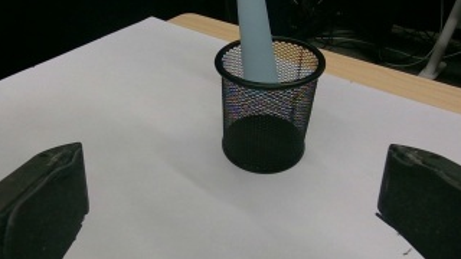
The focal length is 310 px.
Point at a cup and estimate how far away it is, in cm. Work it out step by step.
Location: (267, 108)
Opposite edges: (224, 109), (312, 102)
Span in the image = √((312 − 224)² + (109 − 102)²) = 88 px
Physical span ≈ 7.3 cm
Distance from the camera = focal length × physical span ÷ span in the image = 310 × 7.3 ÷ 88 = 25.7 cm
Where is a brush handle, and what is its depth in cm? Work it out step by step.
Location: (258, 64)
Opposite edges: (239, 24), (267, 20)
Span in the image = √((267 − 239)² + (24 − 20)²) = 28 px
Physical span ≈ 2.3 cm
Distance from the camera = focal length × physical span ÷ span in the image = 310 × 2.3 ÷ 28 = 25.5 cm
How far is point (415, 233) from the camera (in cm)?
7.7
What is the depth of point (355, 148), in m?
0.308
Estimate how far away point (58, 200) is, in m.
0.070
